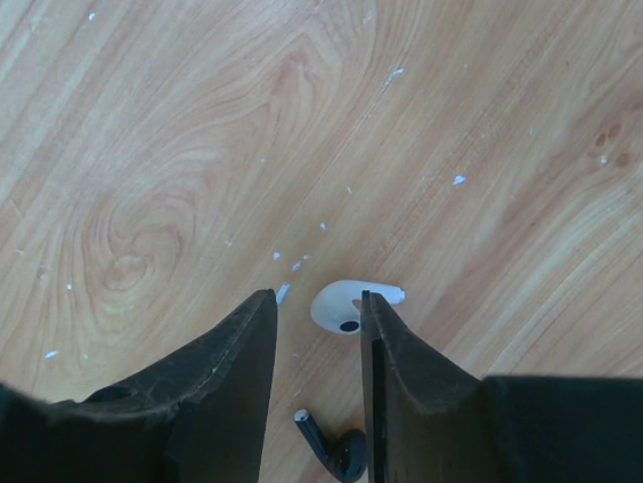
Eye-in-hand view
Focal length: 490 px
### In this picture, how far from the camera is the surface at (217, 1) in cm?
It's roughly 14.4cm from the lens.

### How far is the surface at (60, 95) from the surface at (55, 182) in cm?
Close to 2.6cm.

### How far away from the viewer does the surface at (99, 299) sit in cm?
Roughly 16.1cm.

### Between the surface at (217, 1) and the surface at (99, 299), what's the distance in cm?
Around 10.0cm.

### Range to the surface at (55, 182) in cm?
It's roughly 15.1cm from the lens.

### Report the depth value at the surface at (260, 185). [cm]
The surface at (260, 185) sits about 15.7cm away.

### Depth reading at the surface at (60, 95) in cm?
About 14.6cm from the camera.

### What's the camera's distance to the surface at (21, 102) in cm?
14.5cm.

